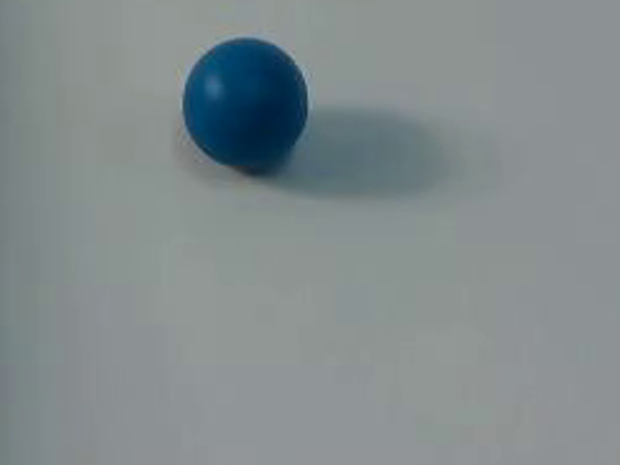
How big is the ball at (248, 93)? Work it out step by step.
Real span ≈ 4.4 cm
Edges: (224, 167), (266, 41)
Span in pixels = √((266 − 224)² + (167 − 41)²) = 133 px
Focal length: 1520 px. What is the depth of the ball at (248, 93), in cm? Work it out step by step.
Distance from the camera = focal length × real span / span in pixels = 1520 × 4.4 / 133 = 50.3 cm
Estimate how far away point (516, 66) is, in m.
0.556
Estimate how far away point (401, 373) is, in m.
0.469
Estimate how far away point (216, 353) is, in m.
0.476
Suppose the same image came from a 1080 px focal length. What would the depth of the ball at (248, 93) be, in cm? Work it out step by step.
Distance from the camera = focal length × real span / span in pixels = 1080 × 4.4 / 133 = 35.7 cm
